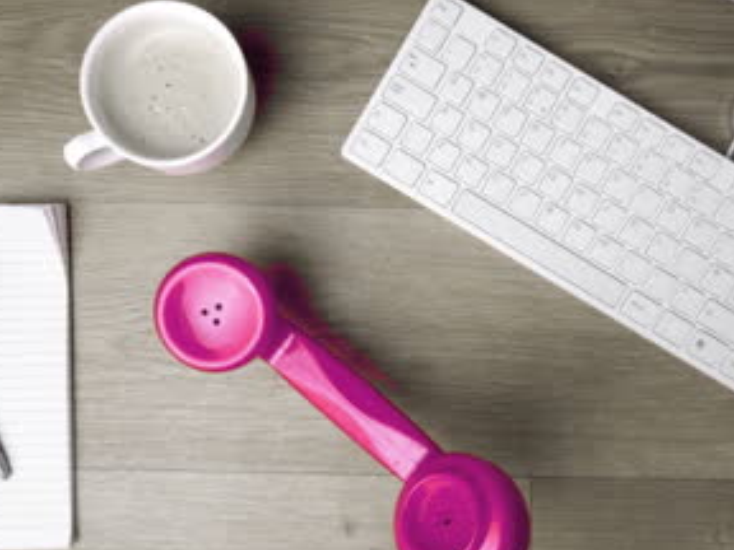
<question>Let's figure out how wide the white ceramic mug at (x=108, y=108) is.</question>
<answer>Best guess: 4.4 inches.</answer>
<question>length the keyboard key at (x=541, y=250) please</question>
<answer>4.2 inches or so.</answer>
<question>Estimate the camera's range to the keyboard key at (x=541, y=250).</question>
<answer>Its depth is about 27.0 inches.</answer>
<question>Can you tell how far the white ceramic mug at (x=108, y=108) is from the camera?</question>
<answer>Somewhere near 26.6 inches.</answer>
